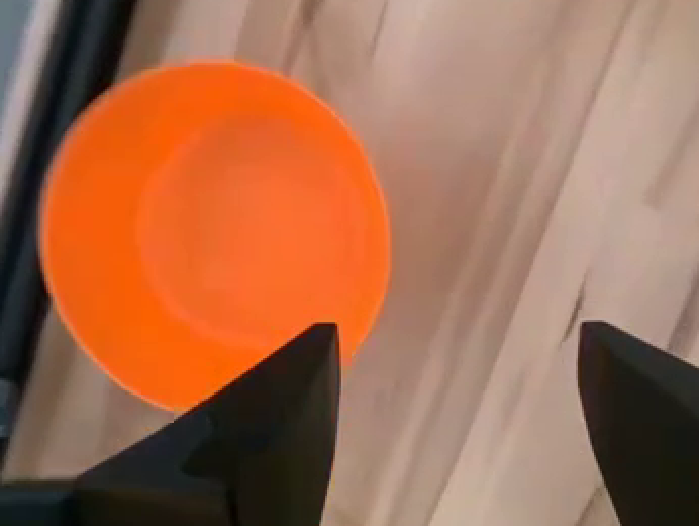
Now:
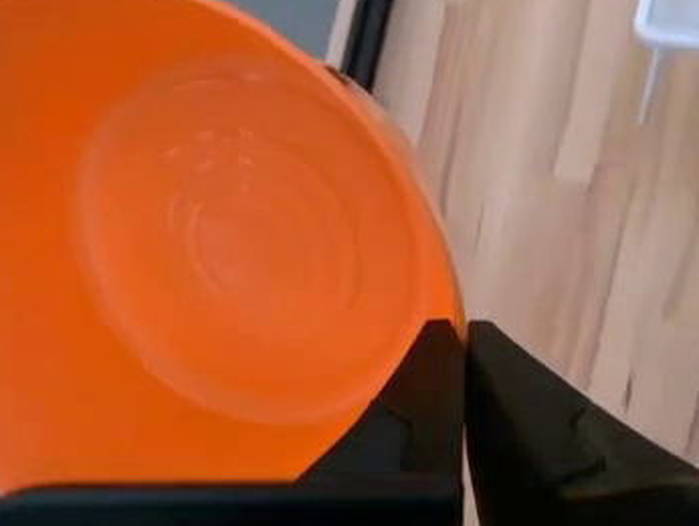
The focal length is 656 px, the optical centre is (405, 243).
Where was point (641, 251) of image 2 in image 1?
[633, 97]
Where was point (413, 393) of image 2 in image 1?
on the gripper
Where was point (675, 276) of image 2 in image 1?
[677, 142]
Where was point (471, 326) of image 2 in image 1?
on the gripper
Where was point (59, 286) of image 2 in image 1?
out of view
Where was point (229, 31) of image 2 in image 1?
out of view
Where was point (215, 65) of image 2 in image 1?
out of view
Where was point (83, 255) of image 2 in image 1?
out of view
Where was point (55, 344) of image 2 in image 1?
out of view
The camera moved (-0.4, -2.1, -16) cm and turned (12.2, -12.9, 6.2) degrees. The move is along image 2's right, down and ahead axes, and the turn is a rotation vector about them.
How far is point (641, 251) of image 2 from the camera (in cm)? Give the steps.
Match in image 1: (633, 97)
Lens distortion: small
With the camera's turn undone = (633, 97) rotated by (-12.2, 12.9, -6.2) degrees = (794, 198)
Shift in x = 794 - 641 = 153 px
Pixels from centre = 794 - 405 = 389 px
Depth = (focal length · move right - pixels from centre · move ahead) / shift = (656 · (-0.4) - 389 · (-16)) / 153 = (-262.4 - (-6224)) / 153 = 5961.6 / 153 = 39.0 cm
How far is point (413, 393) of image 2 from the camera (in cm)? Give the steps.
Match in image 1: it moves with the camera, so can't triangulate
Depth by eye ≈ 7.8 cm
